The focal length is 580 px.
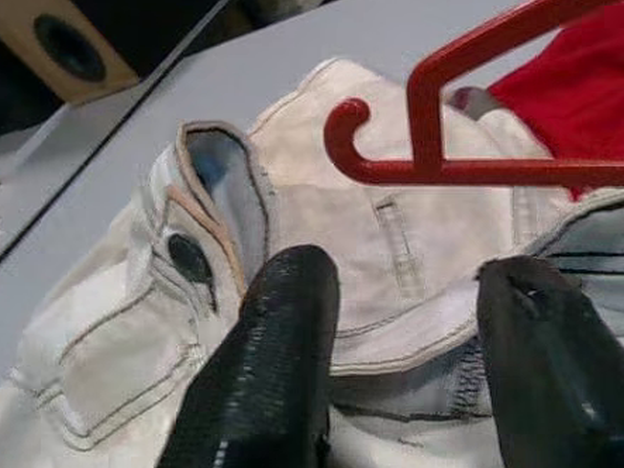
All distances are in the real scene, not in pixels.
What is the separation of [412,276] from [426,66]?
136 mm

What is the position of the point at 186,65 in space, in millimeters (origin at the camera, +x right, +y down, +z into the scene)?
(-170, -229, 785)

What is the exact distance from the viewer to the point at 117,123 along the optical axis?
0.77 m

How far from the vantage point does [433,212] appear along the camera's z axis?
242 millimetres

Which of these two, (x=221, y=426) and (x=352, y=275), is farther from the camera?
(x=352, y=275)

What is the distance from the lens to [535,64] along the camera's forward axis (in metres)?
0.29

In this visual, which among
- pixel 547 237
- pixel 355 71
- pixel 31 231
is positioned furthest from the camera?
pixel 31 231

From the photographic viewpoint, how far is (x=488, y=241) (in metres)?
0.21

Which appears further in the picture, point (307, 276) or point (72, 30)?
point (72, 30)

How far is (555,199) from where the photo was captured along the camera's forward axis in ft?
0.67

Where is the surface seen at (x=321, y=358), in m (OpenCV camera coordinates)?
(0.001, 0.016, 0.072)

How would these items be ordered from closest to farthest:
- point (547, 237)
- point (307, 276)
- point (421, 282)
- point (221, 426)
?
1. point (221, 426)
2. point (307, 276)
3. point (547, 237)
4. point (421, 282)

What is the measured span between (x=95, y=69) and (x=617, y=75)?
797 millimetres

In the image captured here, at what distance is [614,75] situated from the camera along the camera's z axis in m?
0.26

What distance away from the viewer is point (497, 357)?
84 mm

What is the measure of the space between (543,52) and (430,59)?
23.3 cm

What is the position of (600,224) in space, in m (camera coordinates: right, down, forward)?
(0.066, -0.002, 0.124)

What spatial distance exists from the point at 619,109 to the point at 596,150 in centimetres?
2.5

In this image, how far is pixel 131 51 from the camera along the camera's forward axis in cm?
82.8

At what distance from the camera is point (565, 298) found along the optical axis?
75 millimetres

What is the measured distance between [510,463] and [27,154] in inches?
38.86

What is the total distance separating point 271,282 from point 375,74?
35.2cm

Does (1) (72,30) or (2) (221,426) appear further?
(1) (72,30)
